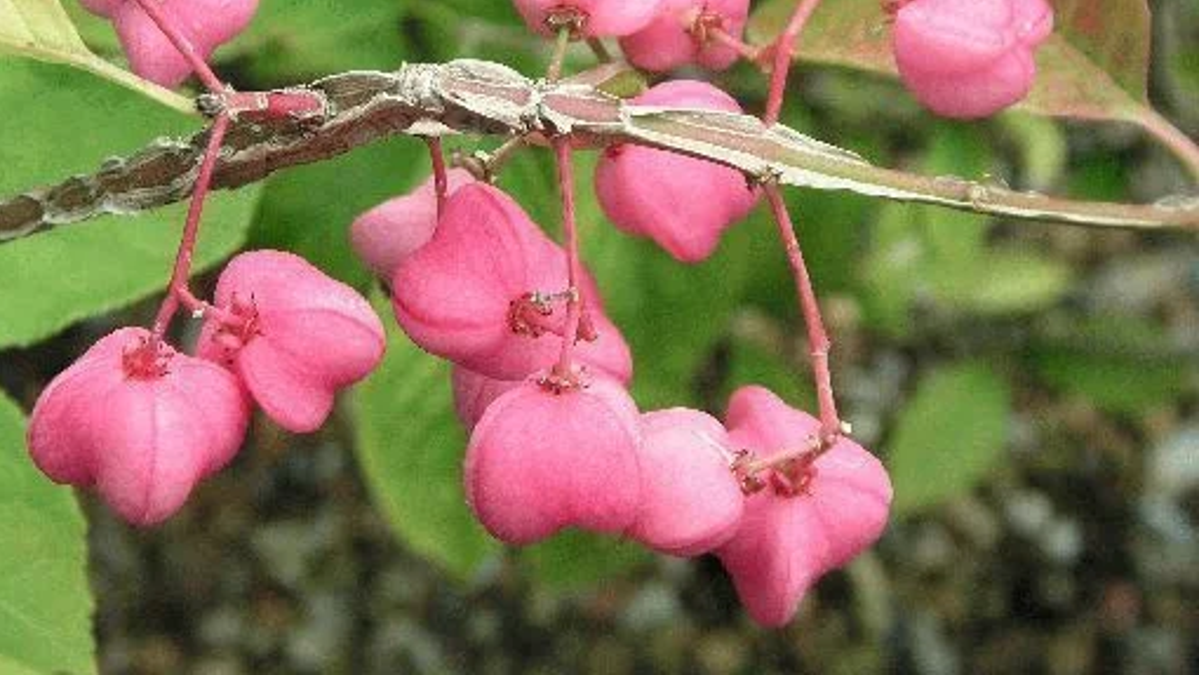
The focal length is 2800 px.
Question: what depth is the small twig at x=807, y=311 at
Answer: 15.5 cm from the camera.

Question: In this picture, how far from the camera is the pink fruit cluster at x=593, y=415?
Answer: Approximately 15.3 cm.

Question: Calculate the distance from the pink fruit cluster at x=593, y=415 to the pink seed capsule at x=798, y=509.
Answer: They're about 1.5 cm apart.

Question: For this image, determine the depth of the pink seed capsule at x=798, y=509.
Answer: About 16.0 cm.

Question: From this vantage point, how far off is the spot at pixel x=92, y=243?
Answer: It's 19.3 cm away.

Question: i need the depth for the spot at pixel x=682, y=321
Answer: I'd say 25.6 cm.

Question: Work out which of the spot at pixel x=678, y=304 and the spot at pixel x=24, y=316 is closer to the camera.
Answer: The spot at pixel x=24, y=316 is closest.

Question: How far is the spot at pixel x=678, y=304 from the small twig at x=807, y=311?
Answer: Around 10.1 cm.

